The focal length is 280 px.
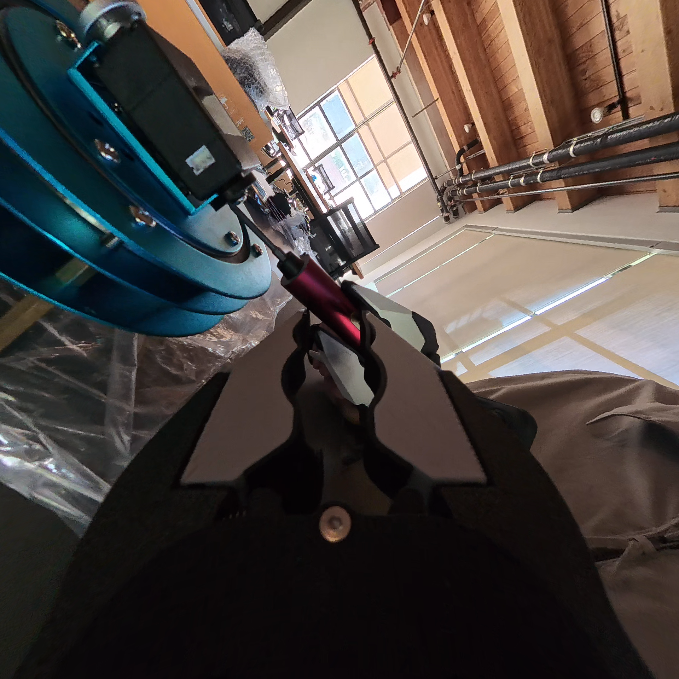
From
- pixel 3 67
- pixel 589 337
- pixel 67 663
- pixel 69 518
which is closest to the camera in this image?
pixel 67 663

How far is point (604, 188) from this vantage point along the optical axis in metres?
3.15

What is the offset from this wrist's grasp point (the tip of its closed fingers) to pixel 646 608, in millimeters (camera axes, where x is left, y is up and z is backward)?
(-202, -192, -35)

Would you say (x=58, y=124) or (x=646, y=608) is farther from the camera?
(x=646, y=608)

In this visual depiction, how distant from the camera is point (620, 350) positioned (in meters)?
1.80

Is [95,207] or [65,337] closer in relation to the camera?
[95,207]

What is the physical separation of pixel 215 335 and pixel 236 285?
11.0 cm

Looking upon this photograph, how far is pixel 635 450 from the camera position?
0.26m

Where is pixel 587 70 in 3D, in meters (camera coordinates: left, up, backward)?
(-2.314, 2.512, -2.657)

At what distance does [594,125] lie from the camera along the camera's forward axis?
285.0 centimetres

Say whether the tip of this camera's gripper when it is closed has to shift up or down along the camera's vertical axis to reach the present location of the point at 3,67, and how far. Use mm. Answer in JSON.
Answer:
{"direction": "up", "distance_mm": 43}

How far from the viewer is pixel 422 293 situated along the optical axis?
13.590 ft

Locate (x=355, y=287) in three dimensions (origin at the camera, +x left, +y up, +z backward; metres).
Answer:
(-0.008, 0.028, -0.152)

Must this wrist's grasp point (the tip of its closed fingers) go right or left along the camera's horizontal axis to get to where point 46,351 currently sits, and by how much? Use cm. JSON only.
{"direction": "left", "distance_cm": 10.9}

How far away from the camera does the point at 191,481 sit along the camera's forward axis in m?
0.06

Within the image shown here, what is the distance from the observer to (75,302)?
76mm

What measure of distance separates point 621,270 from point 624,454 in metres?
2.97

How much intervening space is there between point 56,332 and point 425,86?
263.48 inches

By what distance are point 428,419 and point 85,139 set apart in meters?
0.11

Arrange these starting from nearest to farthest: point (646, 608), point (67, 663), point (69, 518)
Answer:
point (67, 663) → point (69, 518) → point (646, 608)

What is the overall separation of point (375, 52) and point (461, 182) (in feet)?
8.88

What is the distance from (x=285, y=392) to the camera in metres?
0.09

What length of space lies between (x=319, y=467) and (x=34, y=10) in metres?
0.25

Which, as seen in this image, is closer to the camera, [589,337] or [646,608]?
[646,608]

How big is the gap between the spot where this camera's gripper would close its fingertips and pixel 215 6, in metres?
2.49

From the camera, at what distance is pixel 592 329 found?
2046 millimetres

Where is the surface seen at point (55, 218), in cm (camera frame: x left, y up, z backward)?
(6.3, 2.7, -6.4)
